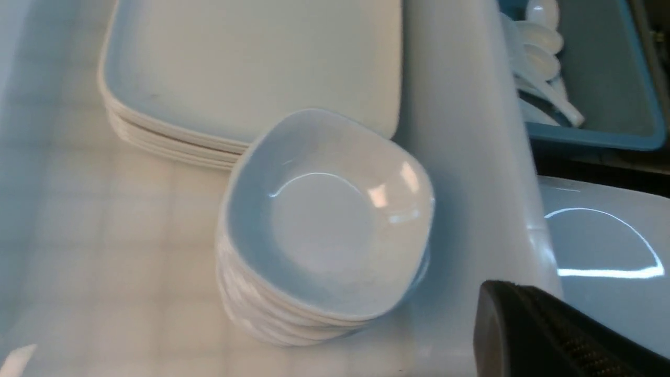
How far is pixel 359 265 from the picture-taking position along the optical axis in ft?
0.99

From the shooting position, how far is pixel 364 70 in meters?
0.41

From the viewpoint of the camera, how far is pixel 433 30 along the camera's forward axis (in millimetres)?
420

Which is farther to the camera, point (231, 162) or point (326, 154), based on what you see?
point (231, 162)

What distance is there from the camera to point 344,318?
26.1 centimetres

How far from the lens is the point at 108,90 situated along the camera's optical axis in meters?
0.33

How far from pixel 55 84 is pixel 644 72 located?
1.850ft

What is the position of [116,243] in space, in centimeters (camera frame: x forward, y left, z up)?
(35.8, 16.6, -3.7)

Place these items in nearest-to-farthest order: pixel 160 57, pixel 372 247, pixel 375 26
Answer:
pixel 372 247 < pixel 160 57 < pixel 375 26

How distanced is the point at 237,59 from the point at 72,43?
153mm

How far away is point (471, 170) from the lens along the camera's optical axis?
35.7cm

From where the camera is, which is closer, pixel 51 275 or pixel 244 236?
pixel 244 236

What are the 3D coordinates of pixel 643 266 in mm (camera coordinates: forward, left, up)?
(493, -318, -75)

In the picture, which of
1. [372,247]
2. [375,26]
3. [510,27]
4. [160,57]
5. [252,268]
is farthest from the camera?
[510,27]

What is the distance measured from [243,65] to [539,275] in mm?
269

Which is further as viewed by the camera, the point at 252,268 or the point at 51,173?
the point at 51,173

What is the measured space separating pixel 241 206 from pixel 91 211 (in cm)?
15.5

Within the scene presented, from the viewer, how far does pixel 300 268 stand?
0.29 m

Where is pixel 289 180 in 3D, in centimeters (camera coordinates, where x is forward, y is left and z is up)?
(30.9, 3.1, 0.9)

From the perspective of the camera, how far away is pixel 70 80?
0.40m

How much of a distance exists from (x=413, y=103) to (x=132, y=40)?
0.24 m

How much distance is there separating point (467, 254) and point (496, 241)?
0.03 metres

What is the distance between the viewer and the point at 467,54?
0.37 meters
